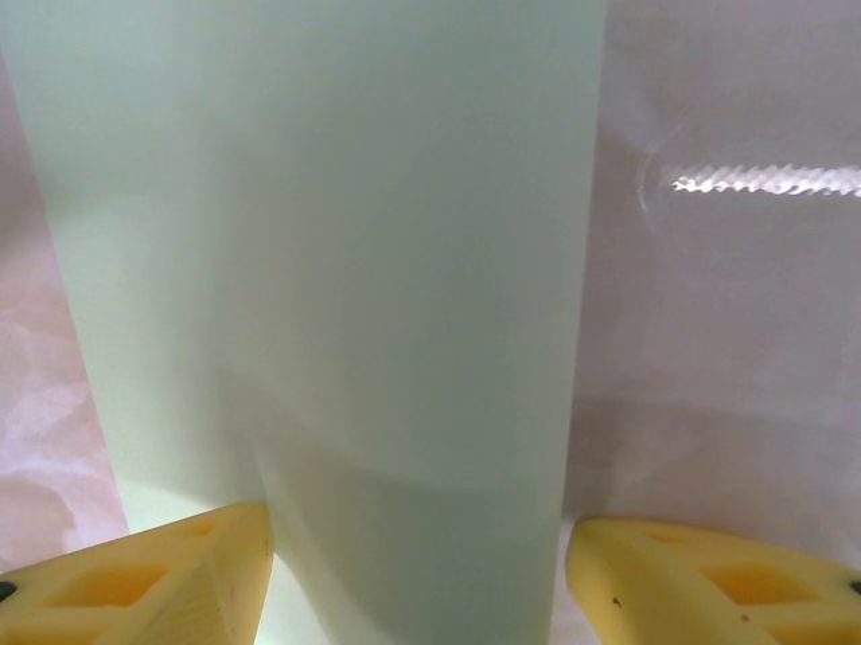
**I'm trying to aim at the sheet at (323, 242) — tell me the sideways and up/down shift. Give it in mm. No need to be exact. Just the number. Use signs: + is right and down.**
[-14, -53]

